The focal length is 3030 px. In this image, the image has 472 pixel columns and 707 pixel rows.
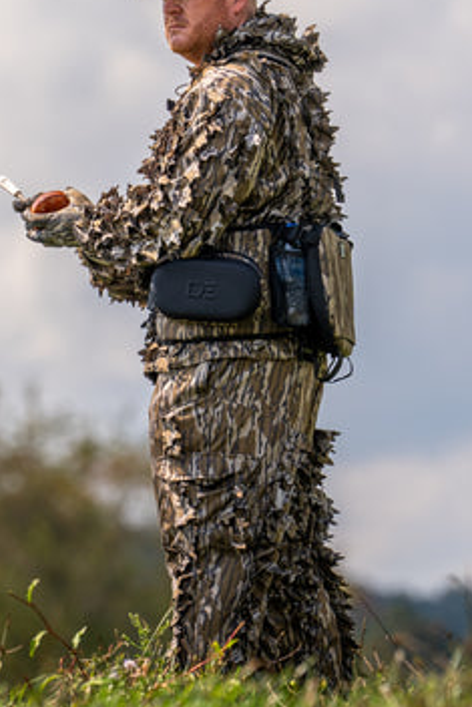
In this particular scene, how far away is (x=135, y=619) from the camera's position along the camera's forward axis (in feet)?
42.7

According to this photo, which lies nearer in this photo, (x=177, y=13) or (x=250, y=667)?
(x=250, y=667)

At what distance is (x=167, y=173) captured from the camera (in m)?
12.8

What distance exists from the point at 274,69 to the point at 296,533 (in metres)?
2.05

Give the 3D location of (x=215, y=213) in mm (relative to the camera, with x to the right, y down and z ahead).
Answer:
(-83, -580, 12607)

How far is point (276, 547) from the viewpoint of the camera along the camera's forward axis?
504 inches

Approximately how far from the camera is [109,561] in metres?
77.9

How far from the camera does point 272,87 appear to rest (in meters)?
13.1

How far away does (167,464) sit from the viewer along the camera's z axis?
42.2ft

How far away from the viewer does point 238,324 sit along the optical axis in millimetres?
12697

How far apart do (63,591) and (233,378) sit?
6354 cm

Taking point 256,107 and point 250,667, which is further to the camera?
point 256,107

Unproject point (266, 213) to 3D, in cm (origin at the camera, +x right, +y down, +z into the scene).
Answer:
(13, -60, 1299)

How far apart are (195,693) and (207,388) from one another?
7.40ft

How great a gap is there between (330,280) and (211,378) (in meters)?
0.65

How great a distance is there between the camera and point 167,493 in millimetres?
12922

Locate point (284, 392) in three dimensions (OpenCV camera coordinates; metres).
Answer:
(0.20, 0.17, 12.90)

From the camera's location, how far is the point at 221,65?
13.3 metres

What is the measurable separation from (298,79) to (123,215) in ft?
3.81

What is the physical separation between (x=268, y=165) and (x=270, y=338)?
743 millimetres
